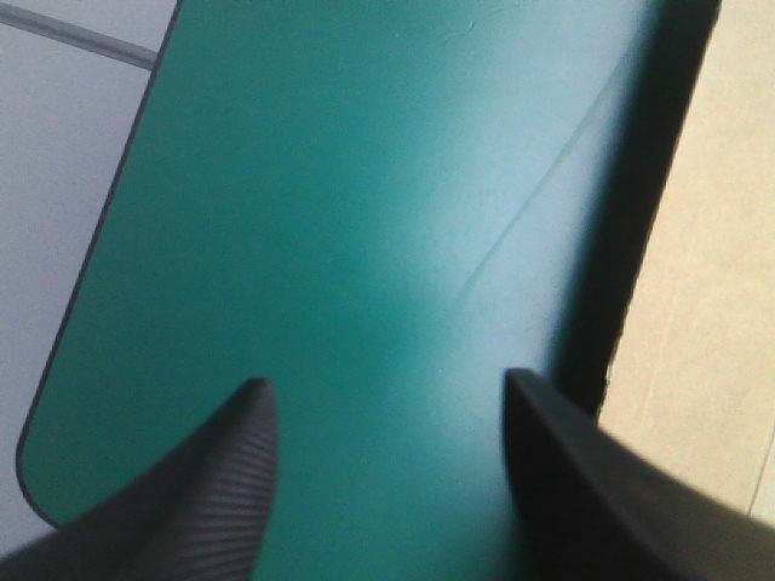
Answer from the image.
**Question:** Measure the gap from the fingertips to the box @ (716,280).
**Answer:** 189 mm

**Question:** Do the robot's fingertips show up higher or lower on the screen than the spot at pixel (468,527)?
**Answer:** higher

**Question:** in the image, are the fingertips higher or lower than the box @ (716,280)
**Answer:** lower

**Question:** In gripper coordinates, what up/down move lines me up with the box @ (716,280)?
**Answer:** 24 mm down

